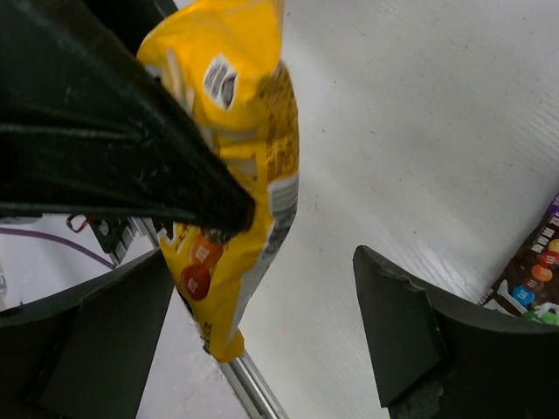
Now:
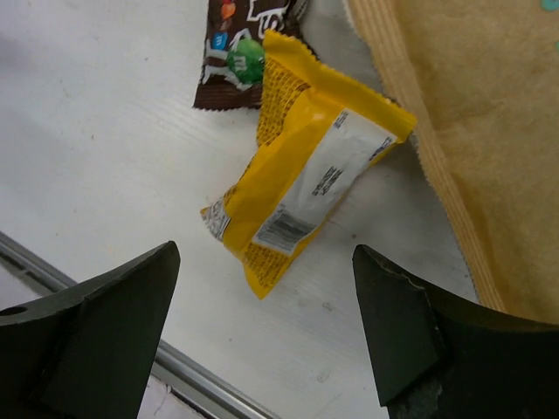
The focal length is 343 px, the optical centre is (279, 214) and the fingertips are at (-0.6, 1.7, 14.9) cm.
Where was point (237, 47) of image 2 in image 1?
[542, 315]
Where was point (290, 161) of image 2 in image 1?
out of view
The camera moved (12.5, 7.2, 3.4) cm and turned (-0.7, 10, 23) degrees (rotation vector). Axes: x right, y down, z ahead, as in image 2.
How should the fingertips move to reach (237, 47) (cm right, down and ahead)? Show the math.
Match in image 1: (542, 315)
Lens distortion: small
Without the rotation = (542, 315) rotated by (0.7, -10, -23) degrees = (473, 212)
Shift in x = 473 - 237 = 236 px
Pixels from centre = 473 - 279 = 194 px
Depth = (focal length · move right - pixels from centre · move ahead) / shift = (343 · 12.5 - 194 · 3.4) / 236 = (4287.5 - 659.6) / 236 = 3627.9 / 236 = 15.4 cm
Right of the camera = (x - centre x) · depth / focal length = (237 - 279) · 15.4 / 343 = -1.9 cm
Down from the camera = (y - centre y) · depth / focal length = (47 - 214) · 15.4 / 343 = -7.5 cm
Offset = (right, down, depth) - fingertips = (-1.9, -7.5, 15.4) - (-0.6, 1.7, 14.9) = (-1.3, -9.2, 0.5) cm
Between the fingers? no
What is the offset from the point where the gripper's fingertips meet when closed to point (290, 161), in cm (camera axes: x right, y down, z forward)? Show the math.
Match in image 1: out of view, so can't triangulate
Depth by eye ≈ 13.0 cm
Right of the camera = (x - centre x) · depth / focal length = (290 - 279) · 13.0 / 343 = 0.4 cm
Down from the camera = (y - centre y) · depth / focal length = (161 - 214) · 13.0 / 343 = -2.0 cm
Offset = (right, down, depth) - fingertips = (0.4, -2.0, 13.0) - (-0.6, 1.7, 14.9) = (1.0, -3.7, -1.9) cm
Between the fingers? no
